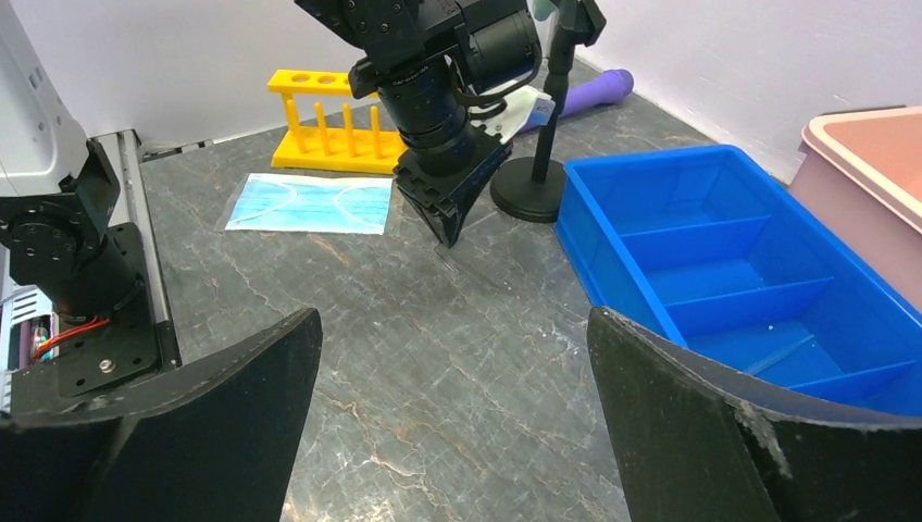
The along-axis distance from the fingertips to the blue divided tray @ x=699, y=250 works out to 22 cm.
Depth-wise, along the approach, the light-blue paper mask lies in front of the fingers by 31 cm.
Relative to the jaws, the side-to-side position of the blue divided tray is 24 cm right.
Laterally, the light-blue paper mask lies away from the gripper tips by 19 cm left.
